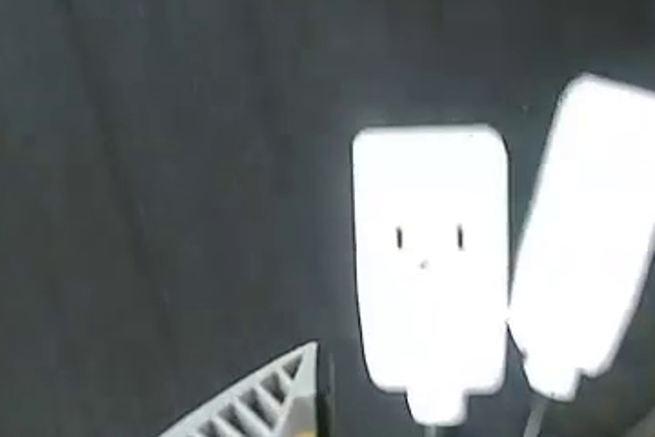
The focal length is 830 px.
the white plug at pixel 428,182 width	3 cm
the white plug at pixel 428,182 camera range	16 cm
